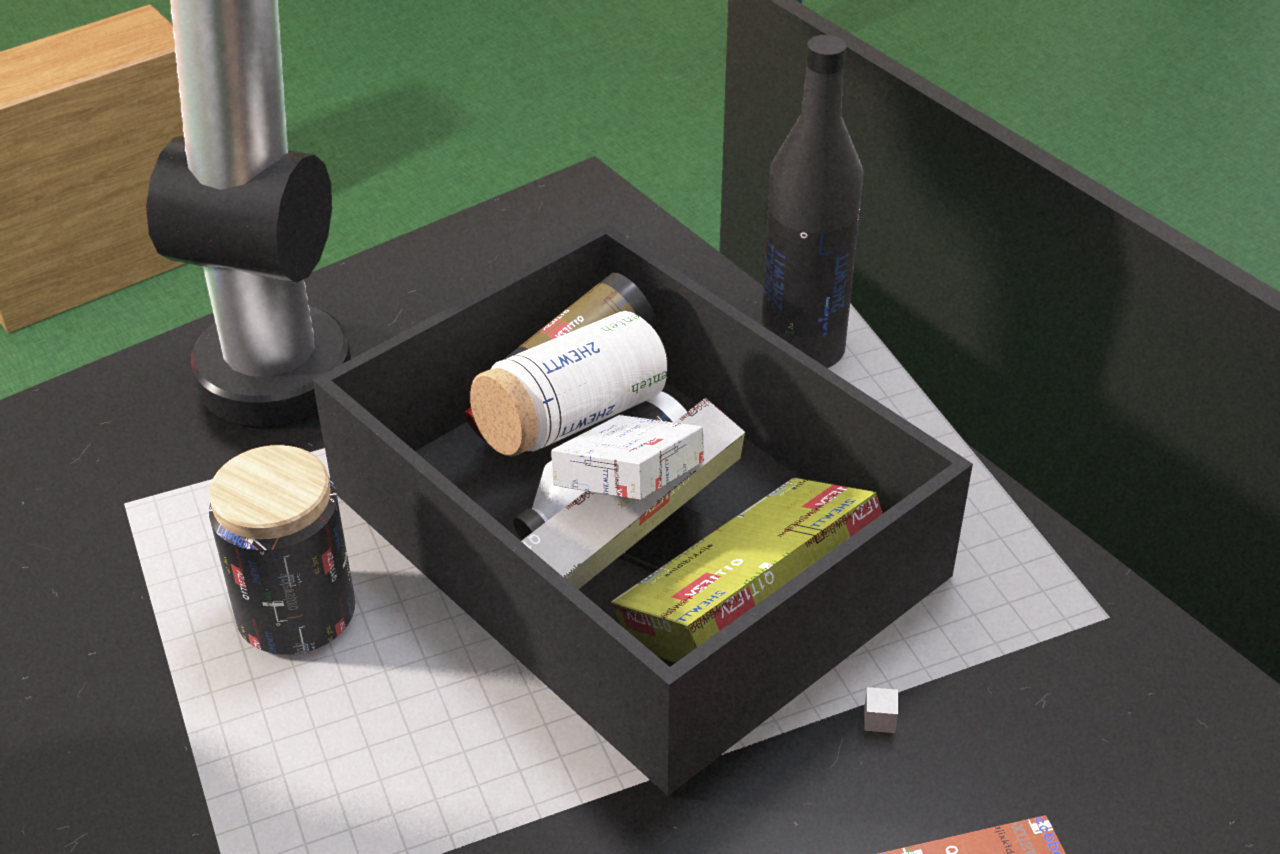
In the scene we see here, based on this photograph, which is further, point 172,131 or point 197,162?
point 172,131

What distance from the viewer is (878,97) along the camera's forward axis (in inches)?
63.09

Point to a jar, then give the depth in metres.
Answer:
(568, 384), 1.232 metres

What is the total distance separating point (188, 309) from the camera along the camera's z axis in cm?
256.8

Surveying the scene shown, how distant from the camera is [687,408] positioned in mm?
1435

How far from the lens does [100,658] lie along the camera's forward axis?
1.240m

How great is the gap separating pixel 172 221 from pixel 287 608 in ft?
1.087

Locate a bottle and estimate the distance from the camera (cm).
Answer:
(814,216), 136.1 cm

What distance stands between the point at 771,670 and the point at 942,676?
0.476 ft

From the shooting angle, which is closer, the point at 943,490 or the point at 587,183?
the point at 943,490

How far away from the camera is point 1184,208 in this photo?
275.4cm

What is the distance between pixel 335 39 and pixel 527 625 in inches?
87.07

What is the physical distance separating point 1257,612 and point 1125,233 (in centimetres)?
35.5

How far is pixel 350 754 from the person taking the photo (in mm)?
1175

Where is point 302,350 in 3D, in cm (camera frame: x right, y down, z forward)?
(-28.6, -6.5, 142.4)

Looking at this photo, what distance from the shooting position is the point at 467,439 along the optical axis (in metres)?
1.407

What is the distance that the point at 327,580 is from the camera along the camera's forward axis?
1205 millimetres

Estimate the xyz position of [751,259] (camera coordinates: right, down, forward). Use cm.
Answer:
(12.6, -19.0, 190.4)

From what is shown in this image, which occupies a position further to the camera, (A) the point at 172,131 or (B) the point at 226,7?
(A) the point at 172,131
